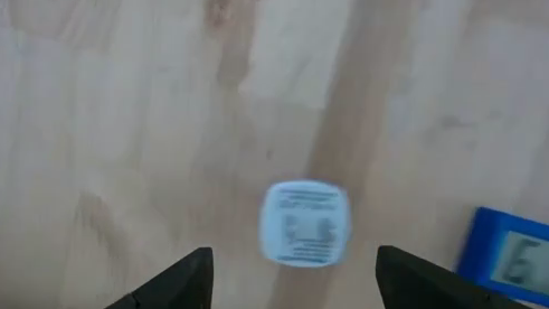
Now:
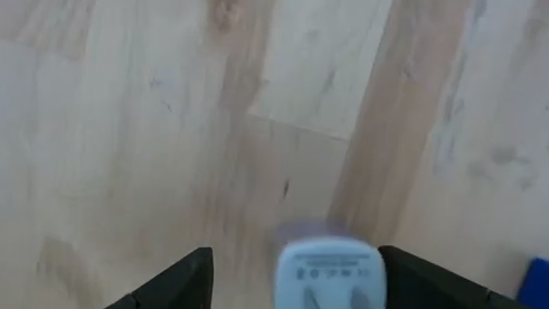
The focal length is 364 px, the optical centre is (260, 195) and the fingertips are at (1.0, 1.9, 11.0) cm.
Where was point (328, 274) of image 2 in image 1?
[303, 207]
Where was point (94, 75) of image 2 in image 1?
[118, 65]
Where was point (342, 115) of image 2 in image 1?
[314, 89]
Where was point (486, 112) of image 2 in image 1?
[435, 85]
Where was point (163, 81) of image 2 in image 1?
[171, 68]
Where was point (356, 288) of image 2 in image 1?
[326, 219]
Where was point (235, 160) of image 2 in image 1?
[229, 130]
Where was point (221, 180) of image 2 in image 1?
[218, 147]
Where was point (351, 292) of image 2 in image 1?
[322, 221]
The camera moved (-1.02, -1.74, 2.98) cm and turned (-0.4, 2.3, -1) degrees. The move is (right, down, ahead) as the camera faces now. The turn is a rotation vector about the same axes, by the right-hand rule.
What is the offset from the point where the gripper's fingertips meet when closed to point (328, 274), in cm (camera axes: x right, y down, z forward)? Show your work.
Same point in image 1: (303, 207)
Lens distortion: small
With the camera's turn undone = (303, 207) rotated by (0.4, -2.3, 1) degrees = (288, 205)
Shift in y = 205 - 274 = -69 px
Pixels from centre = 205 - 195 = 10 px
Depth = (focal length * move down - pixels from centre * move ahead) / shift = (364 * (-1.74) - 10 * 2.98) / (-69) = (-633.36 - 29.8) / (-69) = -663.16 / (-69) = 9.6 cm
Right of the camera = (x - centre x) * depth / focal length = (328 - 260) * 9.6 / 364 = 1.8 cm
Down from the camera = (y - centre y) * depth / focal length = (274 - 195) * 9.6 / 364 = 2.1 cm
From the fingertips = (right, down, depth) - fingertips = (1.8, 2.1, 9.6) - (1.0, 1.9, 11.0) = (0.8, 0.2, -1.4) cm
Would closing now pinch that exact spot? yes
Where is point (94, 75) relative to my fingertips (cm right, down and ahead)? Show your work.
Same point in image 1: (118, 65)
Lens distortion: small
With the camera's turn undone = (118, 65) rotated by (0.4, -2.3, 1) degrees = (103, 57)
Shift in y = 57 - 75 = -18 px
Pixels from centre = 57 - 195 = -138 px
Depth = (focal length * move down - pixels from centre * move ahead) / shift = (364 * (-1.74) - (-138) * 2.98) / (-18) = (-633.36 - (-411.24)) / (-18) = -222.12 / (-18) = 12.3 cm
Right of the camera = (x - centre x) * depth / focal length = (94 - 260) * 12.3 / 364 = -5.6 cm
Down from the camera = (y - centre y) * depth / focal length = (75 - 195) * 12.3 / 364 = -4.1 cm
From the fingertips = (right, down, depth) - fingertips = (-5.6, -4.1, 12.3) - (1.0, 1.9, 11.0) = (-6.6, -6.0, 1.3) cm
Would closing now pinch that exact spot? no
